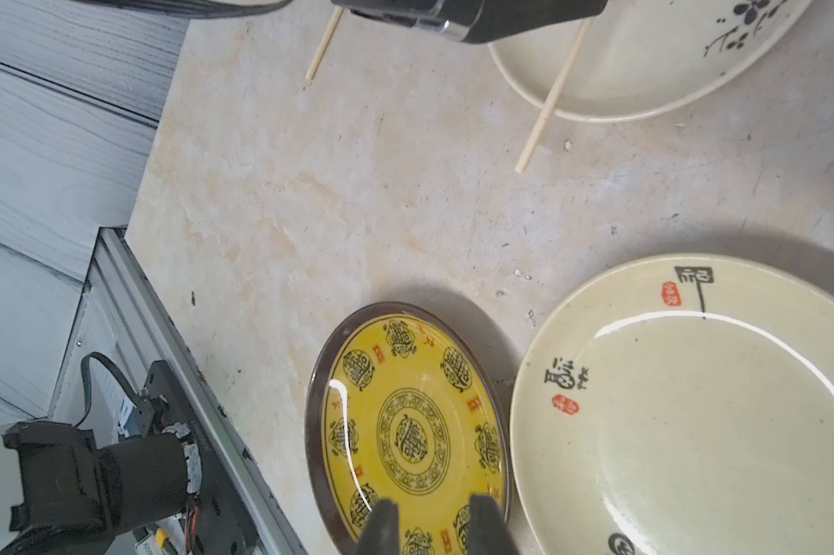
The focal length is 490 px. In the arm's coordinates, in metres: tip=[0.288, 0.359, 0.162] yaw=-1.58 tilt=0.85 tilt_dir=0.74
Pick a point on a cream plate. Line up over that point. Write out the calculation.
Cream plate: at (746, 472)
Where the gripper would land: (651, 392)
Gap right in the image ≈ 0.032 m
Gap up in the image ≈ -0.024 m
Image right, in the arm's axes = (cos(yaw), sin(yaw)) = (cos(-1.58), sin(-1.58)) = (-0.009, -1.000)
Image up, in the arm's axes = (-sin(yaw), cos(yaw)) = (1.000, -0.009)
Move = gap right · image right + gap up · image up = 0.032 · (-0.009, -1.000) + (-0.024) · (1.000, -0.009) = (-0.024, -0.032) m
Goal = tip + move = (0.288, 0.359) + (-0.024, -0.032) = (0.264, 0.327) m
Distance to move = √((-0.024)² + (-0.032)²) = 0.040 m
Already lined up (within 0.02 m)? 0.040 ≥ 0.02, so no
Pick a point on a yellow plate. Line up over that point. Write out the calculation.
Yellow plate: at (408, 439)
Where the gripper would land: (651, 392)
Gap right in the image ≈ -0.136 m
Gap up in the image ≈ -0.040 m
Image right, in the arm's axes = (cos(yaw), sin(yaw)) = (cos(-1.58), sin(-1.58)) = (-0.009, -1.000)
Image up, in the arm's axes = (-sin(yaw), cos(yaw)) = (1.000, -0.009)
Move = gap right · image right + gap up · image up = -0.136 · (-0.009, -1.000) + (-0.040) · (1.000, -0.009) = (-0.039, 0.136) m
Goal = tip + move = (0.288, 0.359) + (-0.039, 0.136) = (0.249, 0.495) m
Distance to move = √((-0.039)² + 0.136²) = 0.141 m
Already lined up (within 0.02 m)? 0.141 ≥ 0.02, so no
